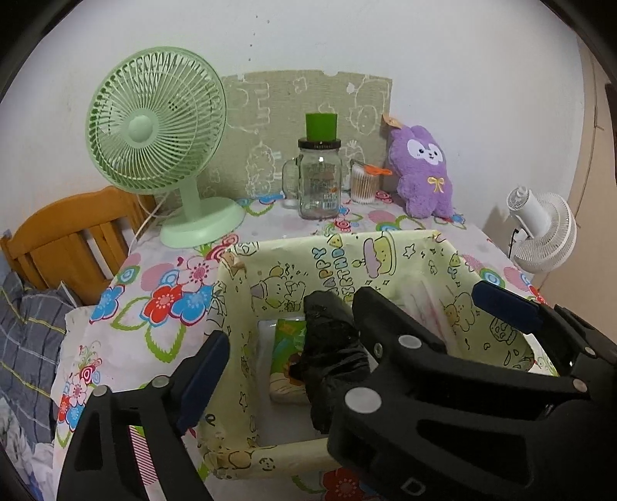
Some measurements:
Estimate depth: the black plastic bag roll located at (331,358). (in millimetres) No need to be exact. Number only.
146

Verify: the green printed pack located at (287,358) has smaller depth from the camera than the fabric storage box located at (385,251).
Yes

i need the depth for the surface at (375,349)
(in millimetres) No need to be exact. Number only.
76

What is the Euclidean distance between the fabric storage box located at (385,251) and the black plastic bag roll located at (331,358)? (in millimetres) No need to be exact. Number only.
104

Let me know the depth of the surface at (259,121). (in millimetres) No need to be exact. Number only.
407

Which sits further from the lens, the surface at (203,250) or the surface at (279,110)?
surface at (279,110)

